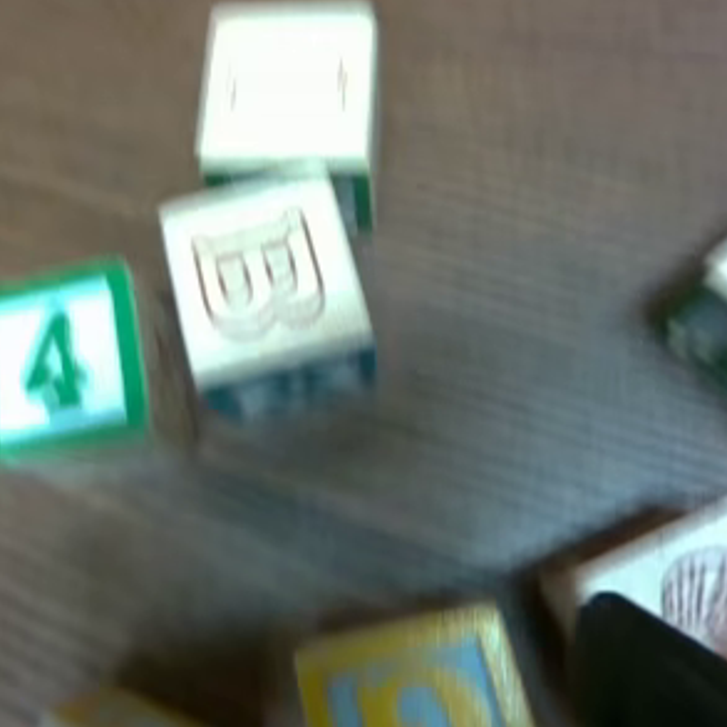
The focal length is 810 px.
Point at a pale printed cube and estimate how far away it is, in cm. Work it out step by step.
Position in the image: (276, 328)
Endpoints: (180, 318), (356, 274)
Size in pixels = sqrt((356 - 180)**2 + (318 - 274)**2) = 181 px
True size ~ 2.9 cm
Depth = focal length * true size / size in pixels = 810 * 2.9 / 181 = 13.0 cm
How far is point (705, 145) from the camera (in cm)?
15.6
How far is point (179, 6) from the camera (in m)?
0.185
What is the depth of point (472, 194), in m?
0.161
